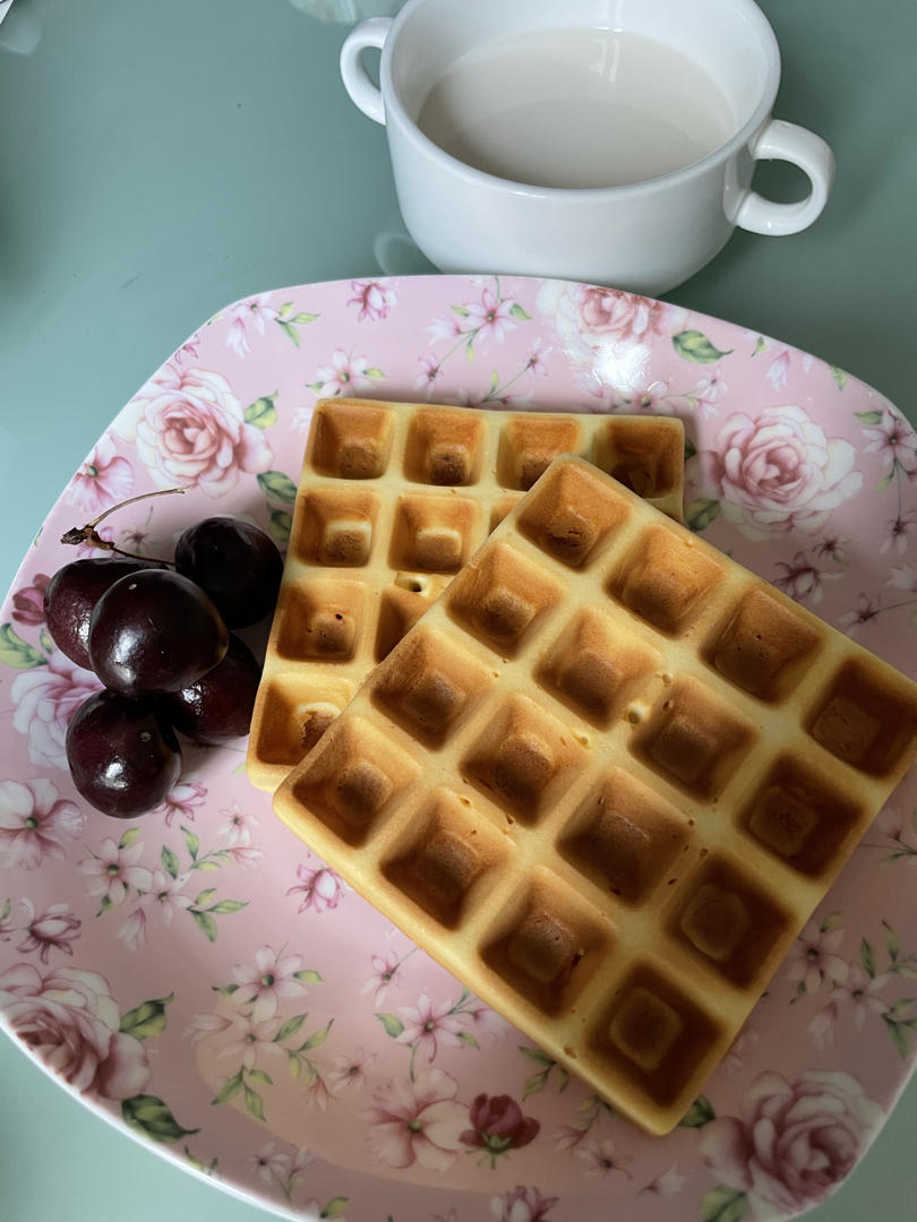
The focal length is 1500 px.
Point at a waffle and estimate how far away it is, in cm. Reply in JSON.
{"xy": [409, 538], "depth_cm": 37.2}
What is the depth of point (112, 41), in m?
0.48
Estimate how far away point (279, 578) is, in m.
0.36
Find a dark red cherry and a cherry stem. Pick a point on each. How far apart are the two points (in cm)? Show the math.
Dark red cherry: at (154, 633), depth ≈ 31.8 cm
Cherry stem: at (108, 543), depth ≈ 34.4 cm
Offset across the image ≈ 2.6 cm
Depth offset = 34.4 − 31.8 = 2.6 cm
Distance = √(offset across the image² + depth offset²) = √(2.6² + 2.6²) = 3.7 cm
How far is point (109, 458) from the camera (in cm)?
37.8
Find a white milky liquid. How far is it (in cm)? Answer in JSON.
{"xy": [576, 110], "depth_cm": 38.9}
